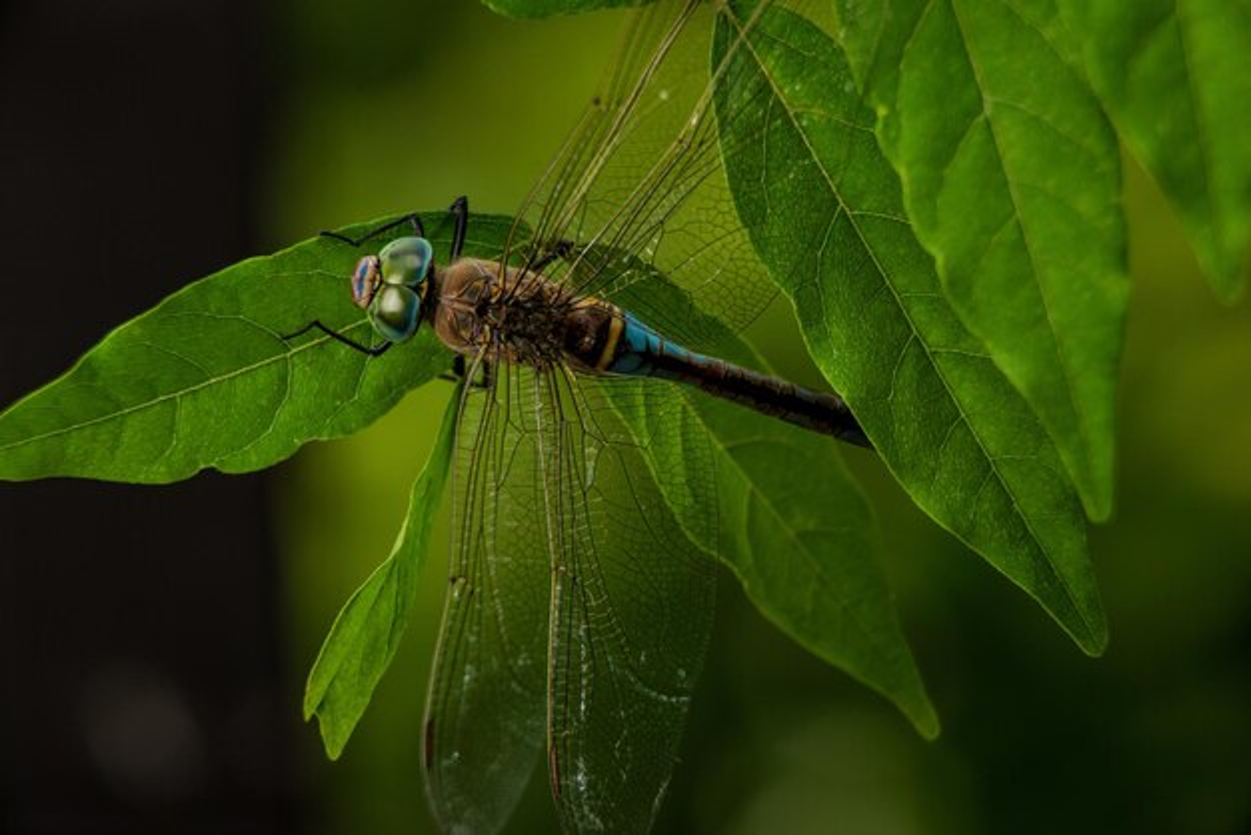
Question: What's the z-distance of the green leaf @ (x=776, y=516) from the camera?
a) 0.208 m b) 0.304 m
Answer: a

